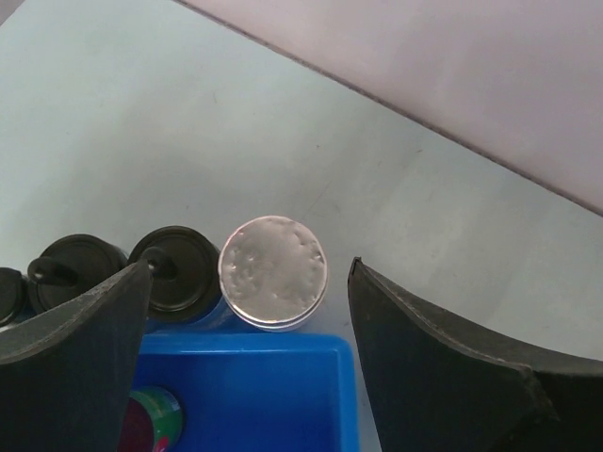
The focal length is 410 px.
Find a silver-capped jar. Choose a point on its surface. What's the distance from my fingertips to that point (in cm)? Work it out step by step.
Where the fingertips would meet: pixel (247, 272), depth ≈ 14.9 cm
Silver-capped jar: pixel (273, 272), depth ≈ 21.0 cm
Ahead = object depth − fingertip depth = 21.0 − 14.9 = 6.1 cm
Right of the fingertips ≈ 1.3 cm
Down from the fingertips ≈ 0.7 cm
Total distance = √(ahead² + right² + down²) = √(6.1² + 1.3² + 0.7²) = 6.3 cm
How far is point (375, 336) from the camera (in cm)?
11.7
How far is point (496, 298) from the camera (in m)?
0.34
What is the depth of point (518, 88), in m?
0.30
